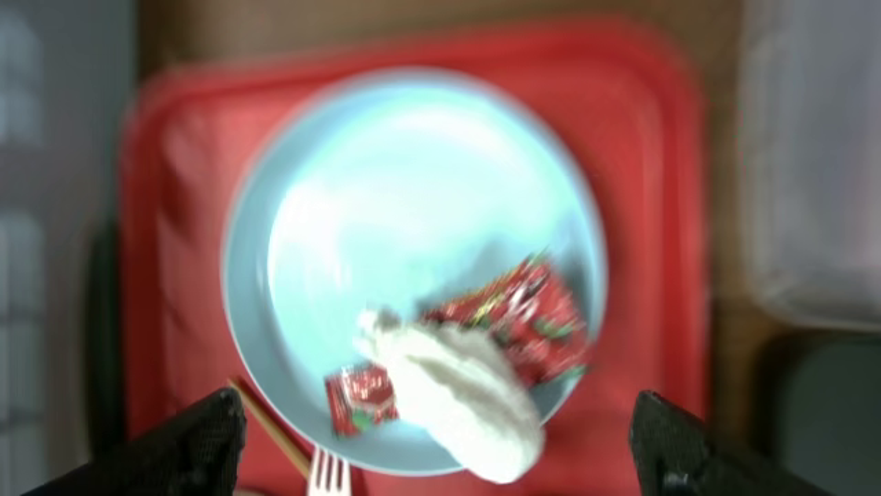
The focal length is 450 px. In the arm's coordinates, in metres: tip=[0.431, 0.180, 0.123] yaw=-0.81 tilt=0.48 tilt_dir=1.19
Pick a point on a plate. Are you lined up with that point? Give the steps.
Plate: at (415, 185)
Spot straight below the gripper: (487, 329)
Offset right in the image: about -0.038 m
Offset up in the image: about 0.066 m
Image right, in the arm's axes = (cos(yaw), sin(yaw)) = (cos(-0.81), sin(-0.81)) = (0.689, -0.724)
Image up, in the arm's axes = (-sin(yaw), cos(yaw)) = (0.724, 0.689)
Move = offset right * image right + offset up * image up = -0.038 * (0.689, -0.724) + 0.066 * (0.724, 0.689) = (0.022, 0.073) m
Target = tip + move = (0.431, 0.180) + (0.022, 0.073) = (0.453, 0.253) m
Distance to move = sqrt(0.022^2 + 0.073^2) = 0.076 m
Lined up (within 0.02 m)? 0.076 >= 0.02, so no
